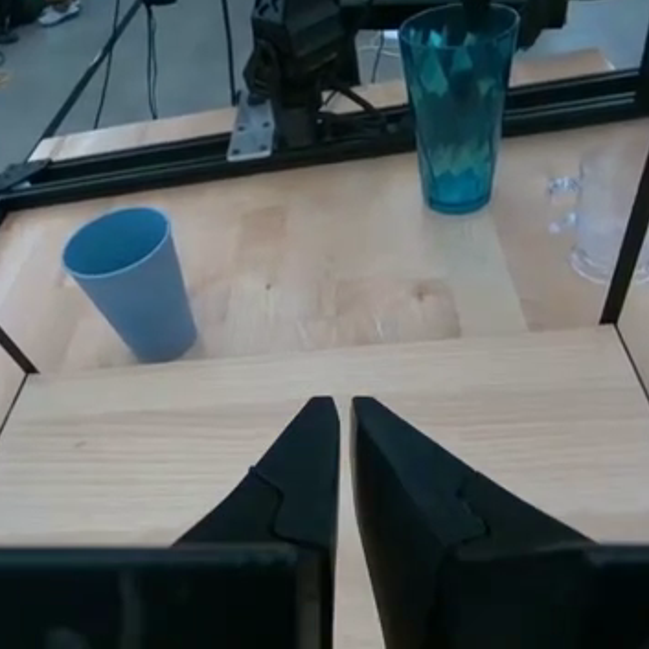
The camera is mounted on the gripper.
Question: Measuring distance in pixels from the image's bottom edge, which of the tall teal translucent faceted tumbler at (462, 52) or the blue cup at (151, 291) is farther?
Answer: the tall teal translucent faceted tumbler

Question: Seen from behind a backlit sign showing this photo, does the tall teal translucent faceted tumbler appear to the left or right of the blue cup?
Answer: left

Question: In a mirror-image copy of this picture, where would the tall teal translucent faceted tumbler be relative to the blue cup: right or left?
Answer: left

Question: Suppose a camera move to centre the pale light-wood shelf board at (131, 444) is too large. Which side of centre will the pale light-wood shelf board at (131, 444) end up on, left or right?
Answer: right

